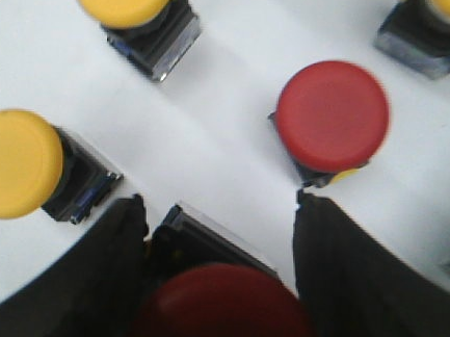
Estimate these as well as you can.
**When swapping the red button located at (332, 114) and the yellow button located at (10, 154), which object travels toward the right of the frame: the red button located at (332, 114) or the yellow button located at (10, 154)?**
the yellow button

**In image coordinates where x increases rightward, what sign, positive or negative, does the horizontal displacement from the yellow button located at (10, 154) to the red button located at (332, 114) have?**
positive

